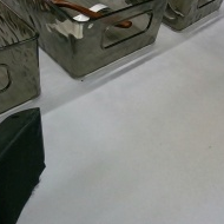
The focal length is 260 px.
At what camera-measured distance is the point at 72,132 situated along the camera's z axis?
0.26 m

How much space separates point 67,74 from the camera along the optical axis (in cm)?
30.7

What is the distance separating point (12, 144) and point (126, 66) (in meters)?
0.27

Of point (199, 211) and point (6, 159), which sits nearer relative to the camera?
point (6, 159)

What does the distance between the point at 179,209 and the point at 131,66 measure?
184 millimetres

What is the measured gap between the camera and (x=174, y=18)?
0.39 metres

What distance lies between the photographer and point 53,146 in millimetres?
243

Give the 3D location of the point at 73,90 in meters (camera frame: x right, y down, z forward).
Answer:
(-0.043, -0.025, 0.292)

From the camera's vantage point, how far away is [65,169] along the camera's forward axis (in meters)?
0.23

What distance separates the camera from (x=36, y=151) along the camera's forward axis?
0.308 feet

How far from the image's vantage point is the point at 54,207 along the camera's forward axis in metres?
0.21

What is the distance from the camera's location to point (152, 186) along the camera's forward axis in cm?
23.1

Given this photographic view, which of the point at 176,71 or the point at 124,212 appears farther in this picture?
the point at 176,71

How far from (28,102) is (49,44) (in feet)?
0.26

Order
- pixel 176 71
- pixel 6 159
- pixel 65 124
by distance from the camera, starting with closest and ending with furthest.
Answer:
pixel 6 159 < pixel 65 124 < pixel 176 71

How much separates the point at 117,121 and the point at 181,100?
0.287 ft

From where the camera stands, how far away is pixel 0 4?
25.9 cm

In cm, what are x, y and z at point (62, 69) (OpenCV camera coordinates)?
(-5.9, -5.3, 31.2)

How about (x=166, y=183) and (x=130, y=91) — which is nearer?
(x=166, y=183)

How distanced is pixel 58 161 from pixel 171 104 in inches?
5.72

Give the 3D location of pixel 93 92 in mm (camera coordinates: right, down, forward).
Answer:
(-21, -23, 294)

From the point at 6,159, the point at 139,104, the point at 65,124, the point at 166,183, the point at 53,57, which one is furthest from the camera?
the point at 53,57
